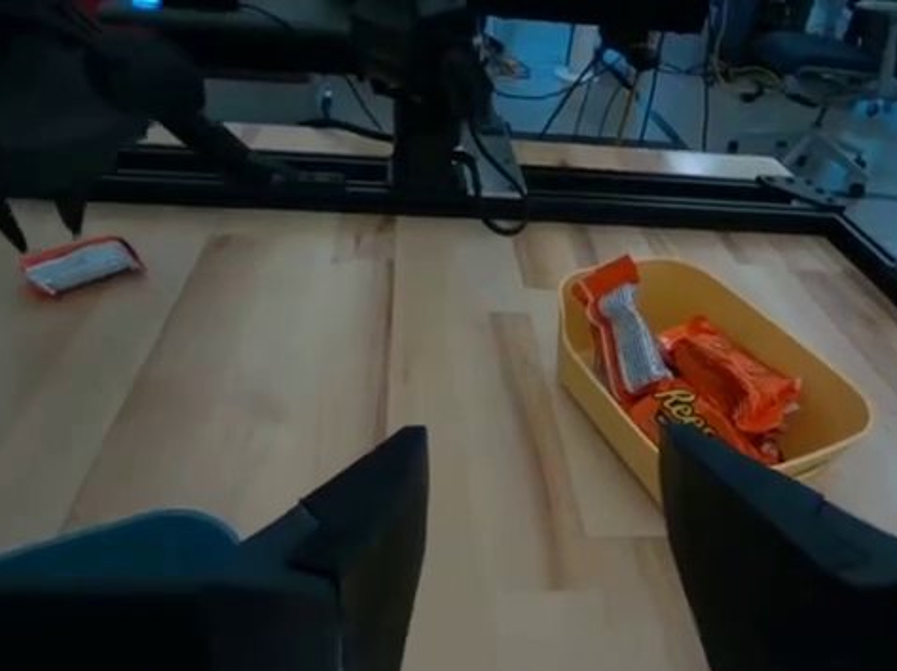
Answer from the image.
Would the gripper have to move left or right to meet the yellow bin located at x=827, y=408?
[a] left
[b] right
b
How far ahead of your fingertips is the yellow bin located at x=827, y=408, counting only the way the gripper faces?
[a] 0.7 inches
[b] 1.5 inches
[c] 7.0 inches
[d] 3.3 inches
c
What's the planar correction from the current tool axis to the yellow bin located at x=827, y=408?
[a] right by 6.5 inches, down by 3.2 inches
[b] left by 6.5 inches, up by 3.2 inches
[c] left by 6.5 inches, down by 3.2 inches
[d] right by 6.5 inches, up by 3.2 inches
a
